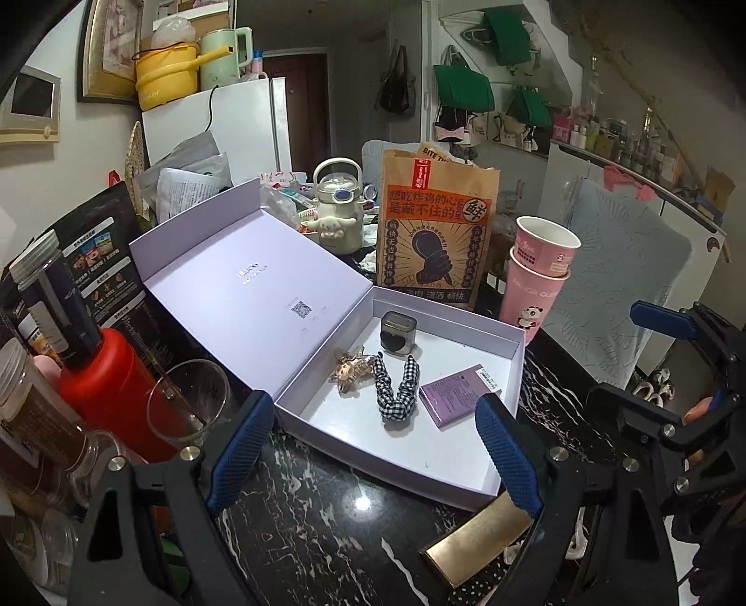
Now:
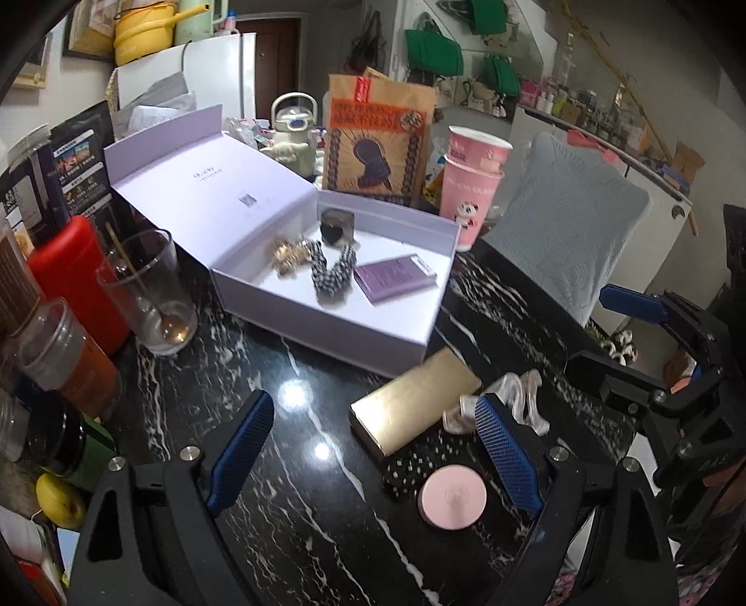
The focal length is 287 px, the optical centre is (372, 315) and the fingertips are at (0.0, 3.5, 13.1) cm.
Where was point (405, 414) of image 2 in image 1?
[472, 552]
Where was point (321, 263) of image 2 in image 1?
[385, 386]
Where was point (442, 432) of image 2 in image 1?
[502, 563]
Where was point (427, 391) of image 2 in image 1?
[492, 533]
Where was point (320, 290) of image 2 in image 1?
[387, 419]
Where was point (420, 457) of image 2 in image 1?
[481, 583]
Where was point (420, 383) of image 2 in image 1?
[486, 525]
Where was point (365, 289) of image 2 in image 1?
[431, 412]
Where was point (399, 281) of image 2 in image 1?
[465, 402]
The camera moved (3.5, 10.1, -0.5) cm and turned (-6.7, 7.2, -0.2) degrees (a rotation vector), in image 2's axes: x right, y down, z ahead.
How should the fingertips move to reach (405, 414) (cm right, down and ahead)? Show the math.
Match in image 1: (472, 552)
Lens distortion: too large to triangulate
Depth ≈ 19.5 cm
Right of the camera ≈ 2.4 cm
Down from the camera ≈ 7.0 cm
From the fingertips = (right, down, depth) - fingertips = (2.4, 7.0, 19.5) - (0.0, 3.5, 13.1) = (2.4, 3.5, 6.4) cm
Between the fingers? no
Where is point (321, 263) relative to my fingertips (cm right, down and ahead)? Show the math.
Match in image 1: (385, 386)
Lens distortion: small
Corrected for the turn = (385, 386) rotated by (6.7, -7.2, 0.2) degrees = (349, 351)
Shift in y = 351 - 263 = 88 px
Pixels from centre = 351 - 315 = 36 px
Depth = (focal length * move down - pixels from centre * move ahead) / shift = (287 * 10.1 - 36 * (-0.5)) / 88 = (2898.7 - (-18)) / 88 = 2916.7 / 88 = 33.1 cm
Right of the camera ≈ -6.0 cm
Down from the camera ≈ -6.2 cm
From the fingertips = (right, down, depth) - fingertips = (-6.0, -6.2, 33.1) - (0.0, 3.5, 13.1) = (-6.0, -9.7, 20.0) cm
Between the fingers? no
